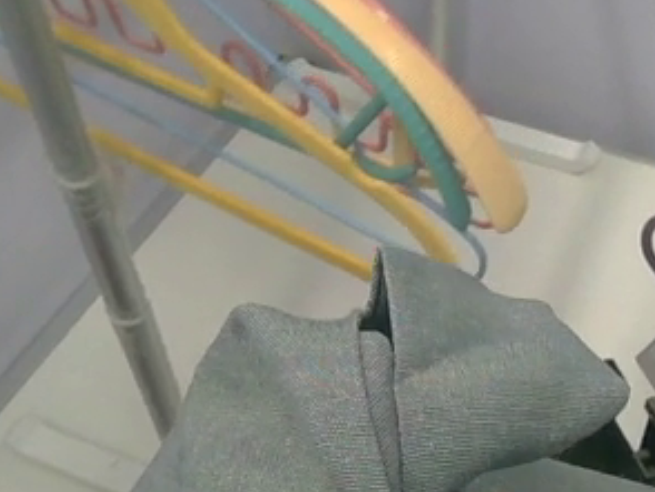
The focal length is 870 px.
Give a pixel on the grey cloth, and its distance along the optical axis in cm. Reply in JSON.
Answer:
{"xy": [379, 401], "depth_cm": 11.1}

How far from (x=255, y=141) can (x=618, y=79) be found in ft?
1.337

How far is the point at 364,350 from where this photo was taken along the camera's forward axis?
0.116m

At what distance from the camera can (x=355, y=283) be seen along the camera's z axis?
2.803ft

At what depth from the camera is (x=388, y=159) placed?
1.324 feet

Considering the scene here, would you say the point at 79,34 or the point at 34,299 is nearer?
the point at 79,34

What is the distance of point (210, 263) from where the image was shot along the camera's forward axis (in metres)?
0.892

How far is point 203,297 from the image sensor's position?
2.830ft

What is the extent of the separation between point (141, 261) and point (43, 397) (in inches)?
6.77

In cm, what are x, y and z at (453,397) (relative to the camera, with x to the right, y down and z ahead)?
(1.6, 2.0, 11.1)

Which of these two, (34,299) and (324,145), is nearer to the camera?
(324,145)

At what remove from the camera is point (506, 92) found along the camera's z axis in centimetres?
102.2

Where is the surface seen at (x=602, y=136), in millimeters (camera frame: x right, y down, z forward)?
(319, -128, 991)

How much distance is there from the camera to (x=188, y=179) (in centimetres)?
49.9

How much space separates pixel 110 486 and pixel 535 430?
0.654 m

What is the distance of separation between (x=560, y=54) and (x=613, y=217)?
0.647 ft

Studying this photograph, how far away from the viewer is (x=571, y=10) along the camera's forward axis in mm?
908

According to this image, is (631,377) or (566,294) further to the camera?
(566,294)
